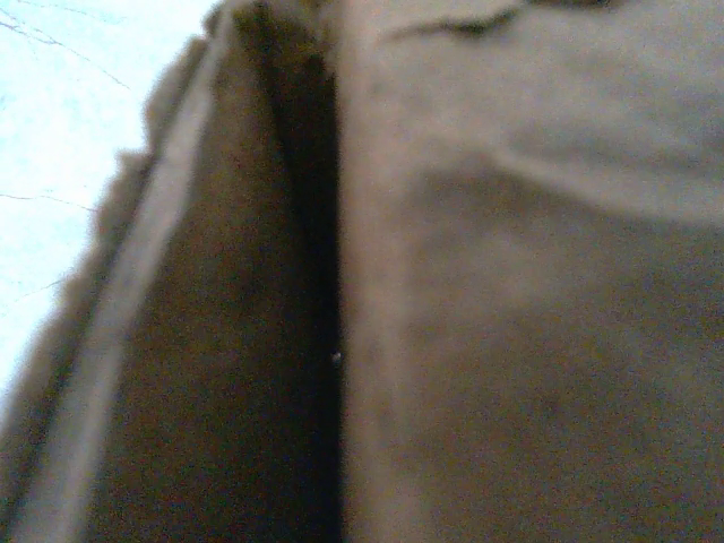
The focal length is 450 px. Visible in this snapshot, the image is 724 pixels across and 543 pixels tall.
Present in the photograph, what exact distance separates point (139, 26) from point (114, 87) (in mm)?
27

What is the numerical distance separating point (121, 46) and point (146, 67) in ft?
0.04

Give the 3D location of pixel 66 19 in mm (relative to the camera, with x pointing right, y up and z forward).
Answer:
(-111, 97, 169)

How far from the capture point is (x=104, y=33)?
0.17 meters

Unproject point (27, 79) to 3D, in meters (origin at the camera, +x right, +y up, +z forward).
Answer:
(-0.124, 0.073, 0.166)

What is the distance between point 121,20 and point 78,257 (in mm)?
97

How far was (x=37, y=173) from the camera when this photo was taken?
17.2 cm

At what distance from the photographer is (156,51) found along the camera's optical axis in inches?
7.24

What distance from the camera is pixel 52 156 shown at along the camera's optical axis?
173 millimetres

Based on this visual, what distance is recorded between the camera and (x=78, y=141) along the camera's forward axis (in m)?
0.18

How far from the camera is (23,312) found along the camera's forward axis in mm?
176

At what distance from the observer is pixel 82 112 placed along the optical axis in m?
0.17

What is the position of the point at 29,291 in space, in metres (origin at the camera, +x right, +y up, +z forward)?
(-0.130, -0.007, 0.176)

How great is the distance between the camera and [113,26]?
17.6 centimetres

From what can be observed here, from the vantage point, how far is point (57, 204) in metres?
0.18
